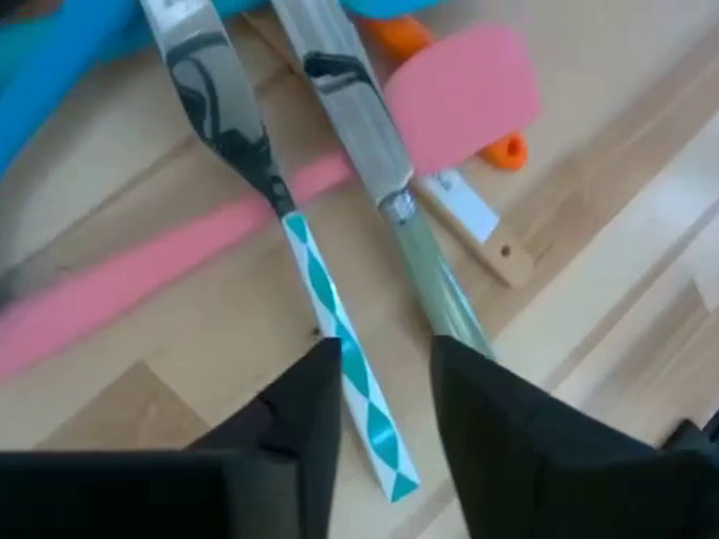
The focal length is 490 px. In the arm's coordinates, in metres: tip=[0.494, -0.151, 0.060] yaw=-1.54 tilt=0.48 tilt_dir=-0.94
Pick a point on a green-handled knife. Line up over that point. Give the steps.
Green-handled knife: at (415, 255)
Spot straight below the gripper: (316, 322)
Error right in the picture ≈ 0.036 m
Error up in the picture ≈ 0.021 m
Picture right, in the arm's axes = (cos(yaw), sin(yaw)) = (cos(-1.54), sin(-1.54)) = (0.031, -1.000)
Picture up, in the arm's axes = (-sin(yaw), cos(yaw)) = (1.000, 0.031)
Move = error right * picture right + error up * picture up = 0.036 * (0.031, -1.000) + 0.021 * (1.000, 0.031) = (0.022, -0.035) m
New position = tip + move = (0.494, -0.151) + (0.022, -0.035) = (0.516, -0.186) m
Distance to move = sqrt(0.022^2 + (-0.035)^2) = 0.041 m
Lined up before moving (within 0.02 m)? 0.041 >= 0.02, so no
